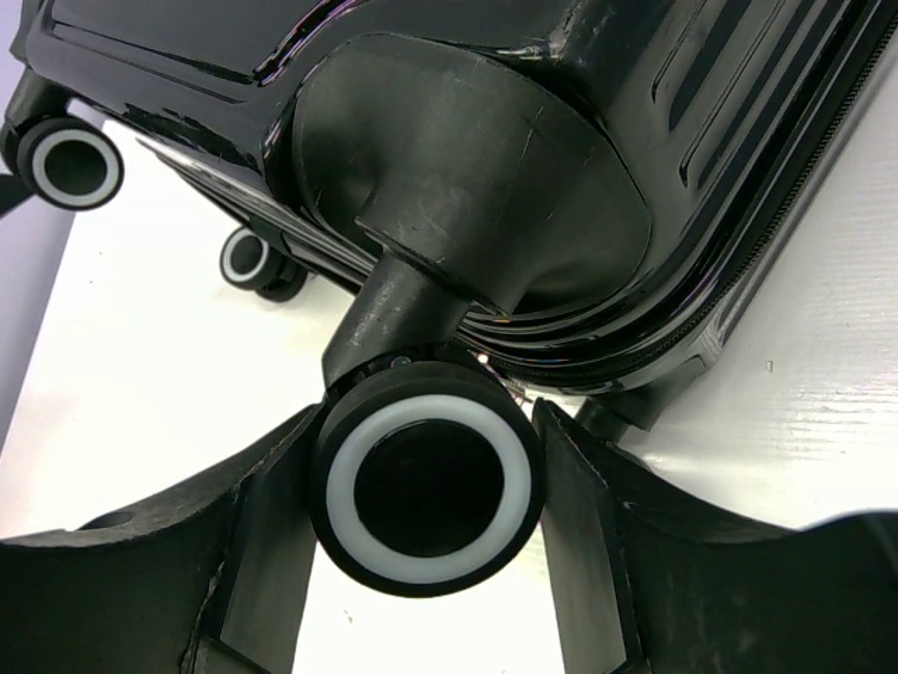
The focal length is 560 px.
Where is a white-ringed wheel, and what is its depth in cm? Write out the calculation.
Position in the image: (428, 485)
Endpoints: (309, 479), (543, 479)
Size in the image = 543 - 309 = 234 px
Actual size ≈ 4.8 cm
Depth = focal length × actual size / size in the image = 560 × 4.8 / 234 = 11.5 cm
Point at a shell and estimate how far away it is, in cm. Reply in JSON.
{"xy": [561, 141], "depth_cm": 10.6}
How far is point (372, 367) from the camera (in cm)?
12.0
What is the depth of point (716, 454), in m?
0.272
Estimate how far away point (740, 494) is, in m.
0.262
